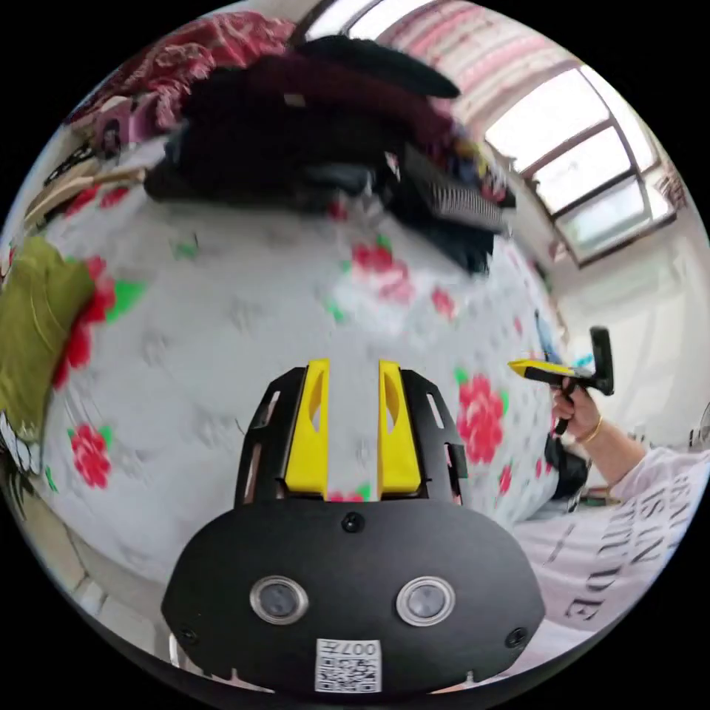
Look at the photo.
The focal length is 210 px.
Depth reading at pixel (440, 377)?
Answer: 306 mm.
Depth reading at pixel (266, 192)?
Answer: 259 mm.
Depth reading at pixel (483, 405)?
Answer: 337 mm.
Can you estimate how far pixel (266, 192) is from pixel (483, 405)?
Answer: 535 mm.
